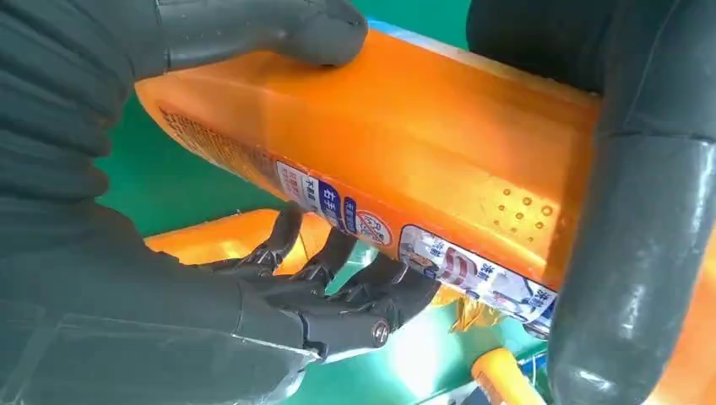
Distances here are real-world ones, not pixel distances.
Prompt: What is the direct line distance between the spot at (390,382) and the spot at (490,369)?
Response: approximately 24.6 centimeters

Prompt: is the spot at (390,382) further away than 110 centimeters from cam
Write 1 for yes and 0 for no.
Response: 0

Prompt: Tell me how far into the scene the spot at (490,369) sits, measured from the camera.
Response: approximately 74.5 centimeters

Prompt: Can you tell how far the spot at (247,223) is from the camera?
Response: approximately 35.5 centimeters

